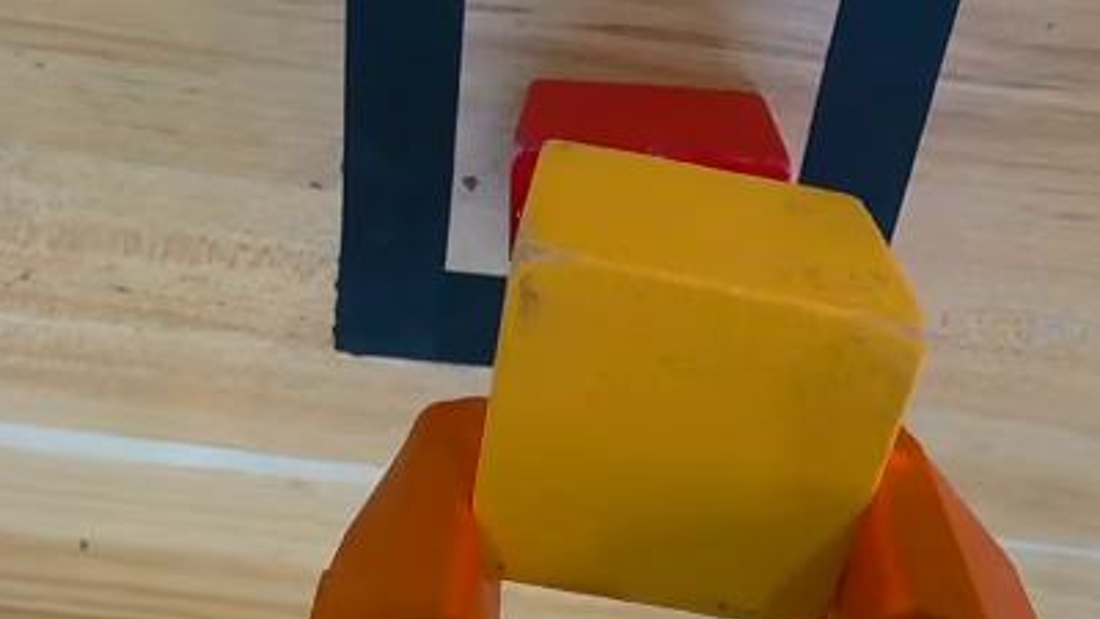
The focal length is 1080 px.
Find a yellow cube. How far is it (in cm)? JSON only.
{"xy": [708, 342], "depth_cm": 10.9}
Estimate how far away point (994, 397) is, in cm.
21.7
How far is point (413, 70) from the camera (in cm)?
18.6
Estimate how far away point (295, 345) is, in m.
0.21
